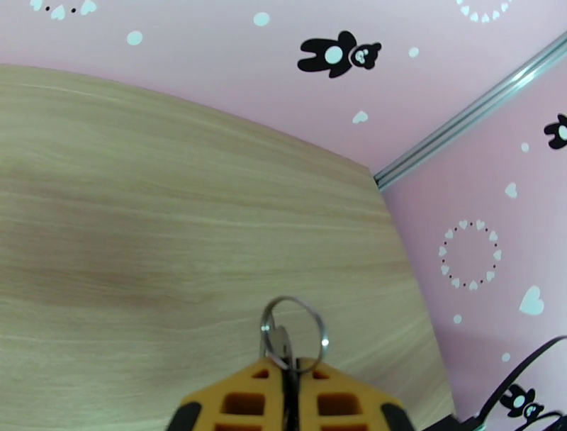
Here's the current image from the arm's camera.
Question: how far between the surface at column 337, row 85 and the surface at column 189, row 188
[cm]
Answer: ~32.5 cm

Question: I want to know how far the surface at column 460, row 34 is from the camera. [cm]
Answer: ~40.5 cm

Question: Report the depth value at the surface at column 337, row 85. [cm]
Answer: ~48.6 cm

Question: Can you tell me which is farther away, the surface at column 45, row 135 or the surface at column 275, row 32?
Answer: the surface at column 275, row 32

